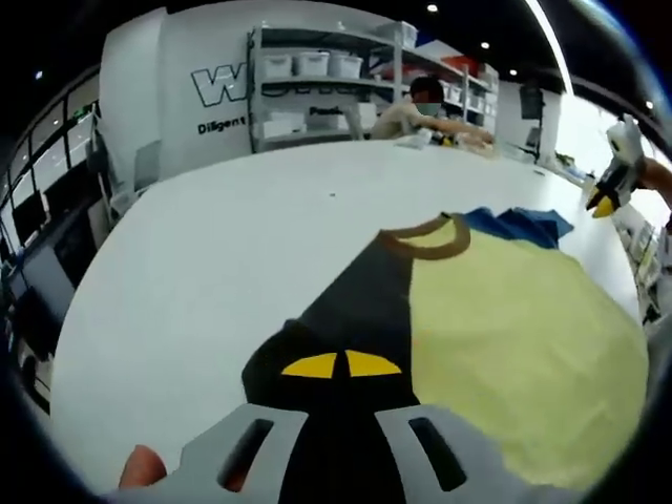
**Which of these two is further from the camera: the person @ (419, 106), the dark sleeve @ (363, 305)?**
the person

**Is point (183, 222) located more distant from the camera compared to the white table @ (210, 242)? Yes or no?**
yes

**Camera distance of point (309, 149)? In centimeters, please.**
~77.4 centimeters

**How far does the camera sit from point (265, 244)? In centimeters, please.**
~24.9 centimeters

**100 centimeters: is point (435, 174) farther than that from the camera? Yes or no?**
no

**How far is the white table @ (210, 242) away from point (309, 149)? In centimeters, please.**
~63.8 centimeters

